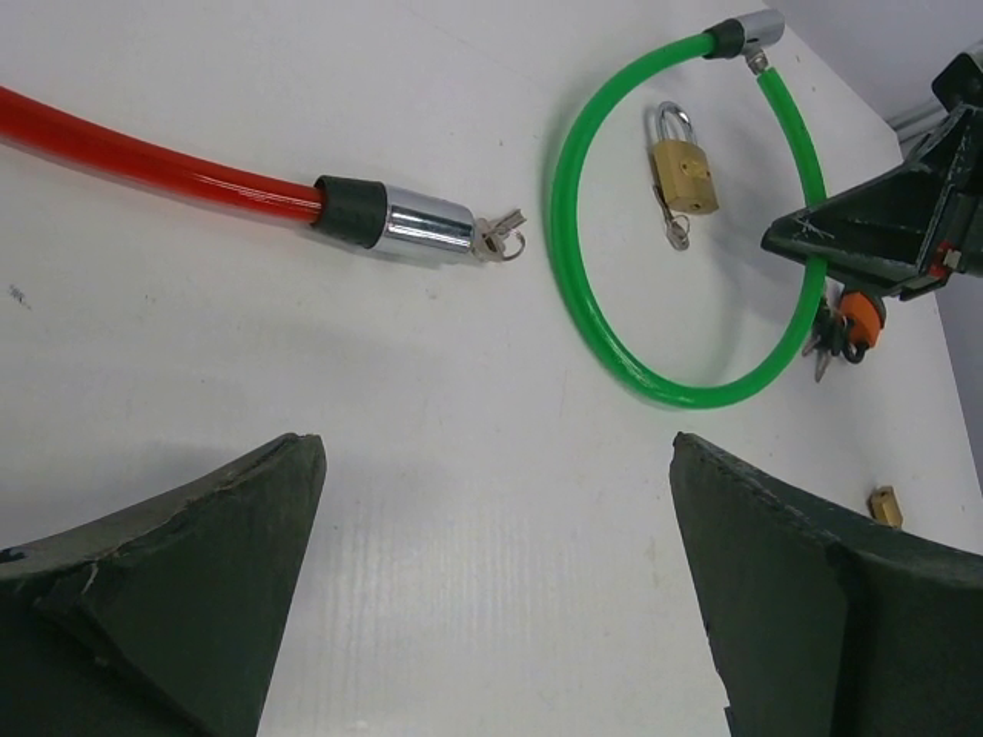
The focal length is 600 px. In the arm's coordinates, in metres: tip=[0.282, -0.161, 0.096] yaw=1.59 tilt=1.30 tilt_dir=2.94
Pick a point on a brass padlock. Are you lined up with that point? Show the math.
Brass padlock: pixel (687, 192)
Spot straight below the gripper: (351, 486)
Offset right in the image ≈ 0.190 m
Offset up in the image ≈ 0.196 m
Image right, in the arm's axes = (cos(yaw), sin(yaw)) = (cos(1.59), sin(1.59)) = (-0.019, 1.000)
Image up, in the arm's axes = (-sin(yaw), cos(yaw)) = (-1.000, -0.019)
Move = offset right · image right + offset up · image up = 0.190 · (-0.019, 1.000) + 0.196 · (-1.000, -0.019) = (-0.200, 0.186) m
Target = tip + move = (0.282, -0.161) + (-0.200, 0.186) = (0.082, 0.025) m
Distance to move = √((-0.200)² + 0.186²) = 0.273 m
Lined up (within 0.02 m)? 0.273 ≥ 0.02, so no
